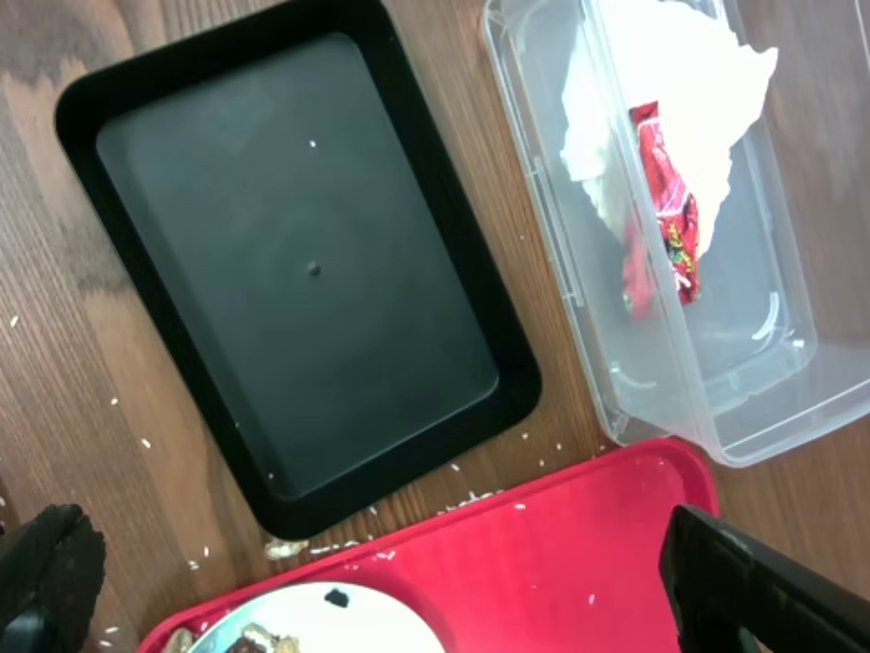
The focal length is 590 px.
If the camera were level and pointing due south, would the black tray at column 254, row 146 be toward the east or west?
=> east
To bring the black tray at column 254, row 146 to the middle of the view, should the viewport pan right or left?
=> left
